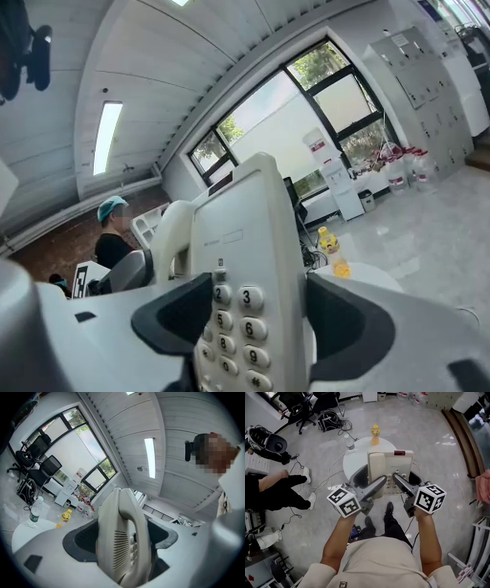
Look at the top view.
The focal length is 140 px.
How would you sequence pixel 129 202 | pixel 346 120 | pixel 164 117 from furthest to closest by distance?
pixel 129 202
pixel 164 117
pixel 346 120

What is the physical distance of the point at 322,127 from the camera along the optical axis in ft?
7.069

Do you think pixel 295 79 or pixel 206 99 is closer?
pixel 295 79

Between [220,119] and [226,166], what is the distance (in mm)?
1031

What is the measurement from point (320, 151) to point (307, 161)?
2.262 ft

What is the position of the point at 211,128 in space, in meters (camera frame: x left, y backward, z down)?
(0.750, -3.011, -1.478)

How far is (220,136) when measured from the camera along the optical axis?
116.85 inches

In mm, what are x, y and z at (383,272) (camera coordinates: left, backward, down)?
(-496, -348, 269)

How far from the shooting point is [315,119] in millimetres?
2166

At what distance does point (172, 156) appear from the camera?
3.274 metres

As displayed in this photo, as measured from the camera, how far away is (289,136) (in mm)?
2467

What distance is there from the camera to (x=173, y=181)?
3.603 meters

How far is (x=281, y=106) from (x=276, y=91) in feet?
0.999

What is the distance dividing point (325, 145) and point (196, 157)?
113.35 inches

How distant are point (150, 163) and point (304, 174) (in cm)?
364.0

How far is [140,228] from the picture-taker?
2.722m

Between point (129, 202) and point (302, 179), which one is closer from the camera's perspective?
point (302, 179)

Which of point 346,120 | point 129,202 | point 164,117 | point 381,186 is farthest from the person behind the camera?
point 129,202

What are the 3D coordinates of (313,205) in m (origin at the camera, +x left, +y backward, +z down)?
(-1.138, -2.245, 0.143)

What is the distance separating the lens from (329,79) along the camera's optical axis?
5.913 ft

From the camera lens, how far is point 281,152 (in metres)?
2.616

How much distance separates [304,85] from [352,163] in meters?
1.554

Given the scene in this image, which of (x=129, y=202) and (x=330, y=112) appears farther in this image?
(x=129, y=202)
